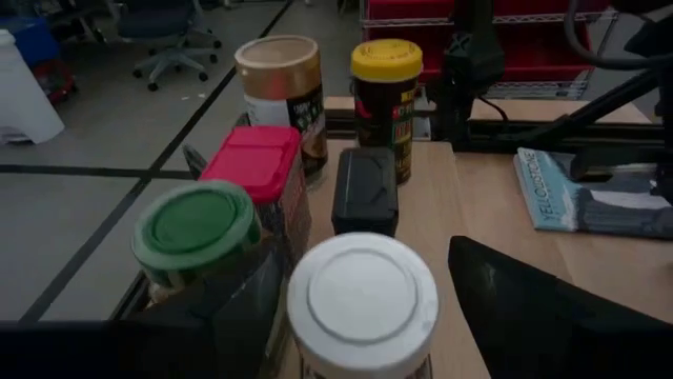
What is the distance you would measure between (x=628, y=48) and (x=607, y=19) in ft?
6.095

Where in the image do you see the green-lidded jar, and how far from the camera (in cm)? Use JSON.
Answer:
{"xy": [195, 225], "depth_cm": 12.2}

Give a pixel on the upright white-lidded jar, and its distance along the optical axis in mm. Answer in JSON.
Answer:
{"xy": [363, 300], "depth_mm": 96}

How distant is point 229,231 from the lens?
119 mm

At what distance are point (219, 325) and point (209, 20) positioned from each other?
15.669 ft

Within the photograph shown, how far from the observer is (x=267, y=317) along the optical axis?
0.290ft

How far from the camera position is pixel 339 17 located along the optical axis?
3.869 meters

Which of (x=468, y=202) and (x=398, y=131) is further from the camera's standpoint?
(x=468, y=202)

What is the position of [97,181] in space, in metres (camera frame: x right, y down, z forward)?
(-1.344, -0.062, 1.874)

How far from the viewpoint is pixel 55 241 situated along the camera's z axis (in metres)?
1.557

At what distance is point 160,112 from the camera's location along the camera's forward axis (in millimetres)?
2432

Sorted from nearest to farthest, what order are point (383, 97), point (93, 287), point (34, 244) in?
point (383, 97) → point (93, 287) → point (34, 244)

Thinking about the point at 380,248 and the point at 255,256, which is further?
the point at 380,248

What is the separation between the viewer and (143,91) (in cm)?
270.3

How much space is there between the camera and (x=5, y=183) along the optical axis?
6.263 ft

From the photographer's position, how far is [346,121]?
0.624 metres

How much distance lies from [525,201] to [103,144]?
2454 mm

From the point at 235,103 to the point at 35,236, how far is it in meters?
1.393

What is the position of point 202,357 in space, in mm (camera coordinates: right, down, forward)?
(-22, 27, 55)
